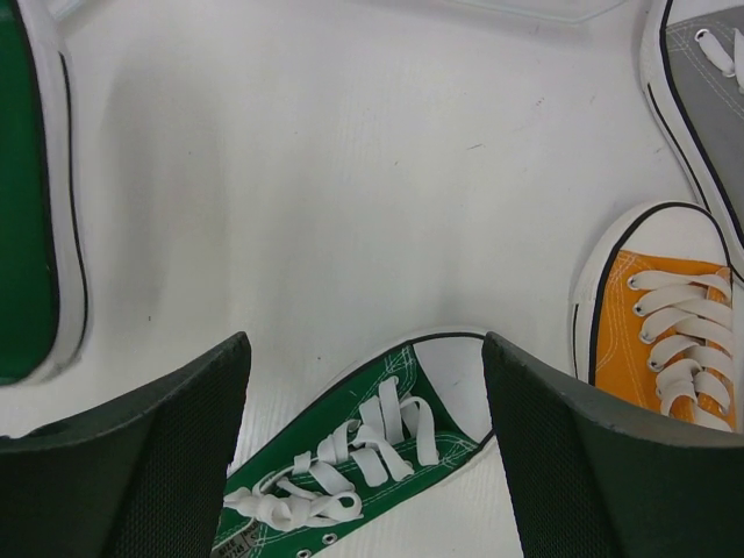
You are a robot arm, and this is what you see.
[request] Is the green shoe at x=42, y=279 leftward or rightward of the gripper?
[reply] left
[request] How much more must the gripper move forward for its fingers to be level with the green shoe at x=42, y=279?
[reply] 2.4 in
